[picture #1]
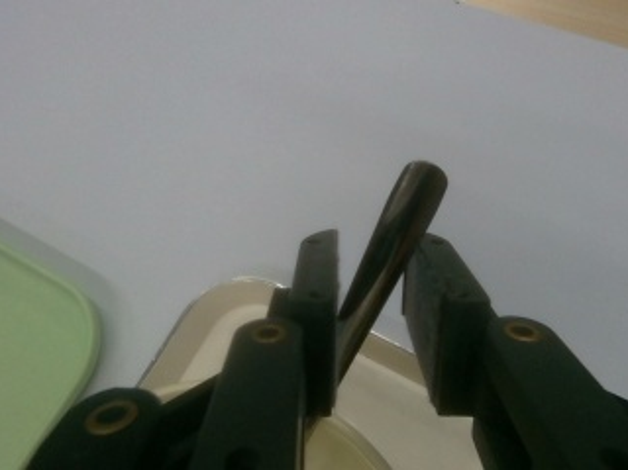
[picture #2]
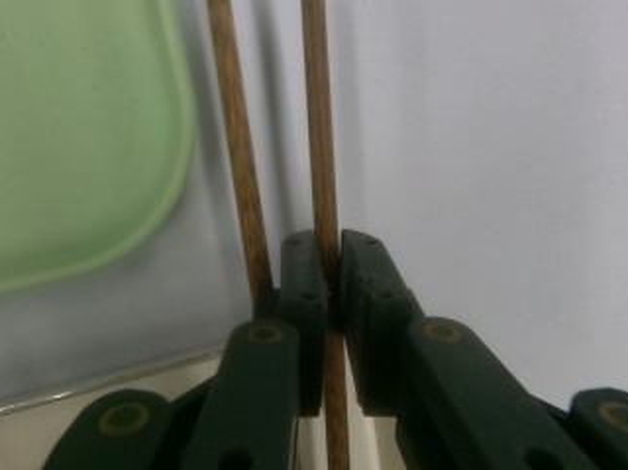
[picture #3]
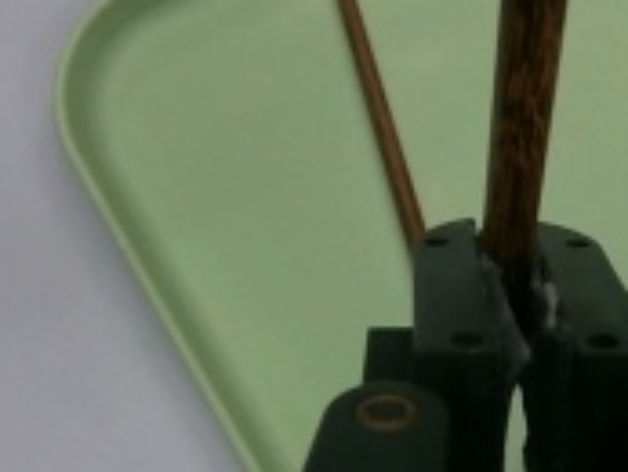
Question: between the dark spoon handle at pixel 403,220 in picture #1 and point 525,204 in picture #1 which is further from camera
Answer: Point 525,204 in picture #1 is the more distant one.

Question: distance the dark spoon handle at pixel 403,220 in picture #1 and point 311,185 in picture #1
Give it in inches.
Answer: Approximately 5.2 inches.

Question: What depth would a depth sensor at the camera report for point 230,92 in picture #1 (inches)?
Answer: About 10.0 inches from the camera.

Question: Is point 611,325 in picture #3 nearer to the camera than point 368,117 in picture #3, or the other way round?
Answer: Point 611,325 in picture #3, it seems.

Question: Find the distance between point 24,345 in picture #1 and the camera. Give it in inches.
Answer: Looks like 8.0 inches.

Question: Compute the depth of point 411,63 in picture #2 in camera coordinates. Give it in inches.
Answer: Depth: 4.6 inches.

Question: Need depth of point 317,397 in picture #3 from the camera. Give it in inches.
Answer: That's 7.8 inches.

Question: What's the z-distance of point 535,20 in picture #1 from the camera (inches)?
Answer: It's about 10.8 inches away.

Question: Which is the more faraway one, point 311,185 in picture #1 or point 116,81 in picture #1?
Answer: Farther: point 116,81 in picture #1

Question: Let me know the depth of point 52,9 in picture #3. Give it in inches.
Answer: The depth is 8.4 inches.

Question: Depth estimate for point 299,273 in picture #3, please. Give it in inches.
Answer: That's 8.0 inches.

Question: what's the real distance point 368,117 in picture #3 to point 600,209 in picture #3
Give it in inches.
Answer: That's roughly 2.7 inches.

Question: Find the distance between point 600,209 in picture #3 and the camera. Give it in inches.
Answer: I'd estimate 8.1 inches.

